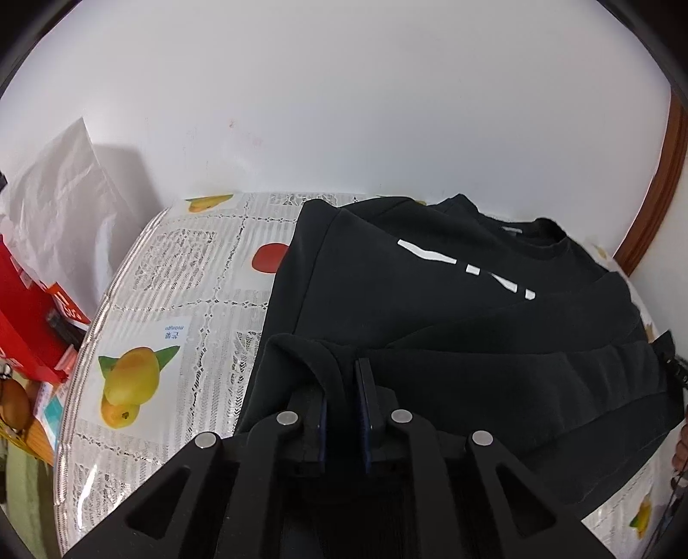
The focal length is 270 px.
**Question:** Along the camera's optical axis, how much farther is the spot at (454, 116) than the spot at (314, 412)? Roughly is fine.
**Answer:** 159 millimeters.

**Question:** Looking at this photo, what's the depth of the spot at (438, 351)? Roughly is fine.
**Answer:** 140 millimeters.

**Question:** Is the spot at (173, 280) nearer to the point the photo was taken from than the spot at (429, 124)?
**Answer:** Yes.

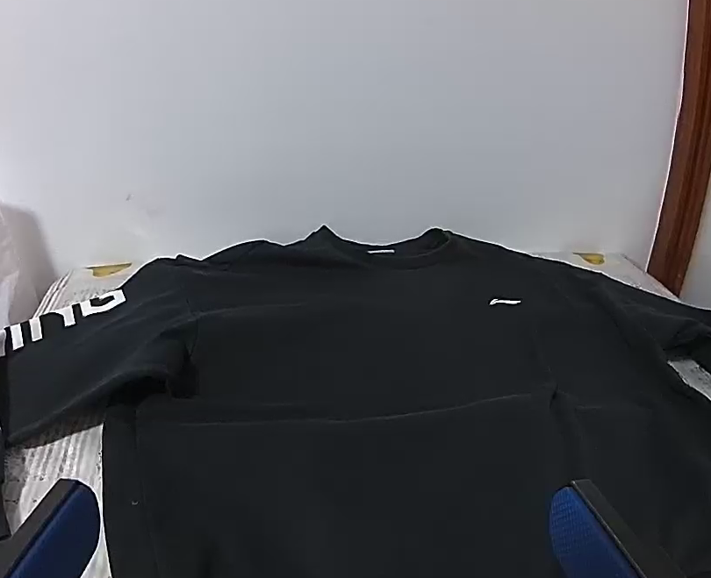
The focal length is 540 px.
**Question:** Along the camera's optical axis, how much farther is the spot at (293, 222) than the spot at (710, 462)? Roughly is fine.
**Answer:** 342 millimeters.

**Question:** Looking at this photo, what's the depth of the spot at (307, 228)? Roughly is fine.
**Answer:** 699 millimeters.

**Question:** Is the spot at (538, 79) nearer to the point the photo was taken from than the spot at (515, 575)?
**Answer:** No.

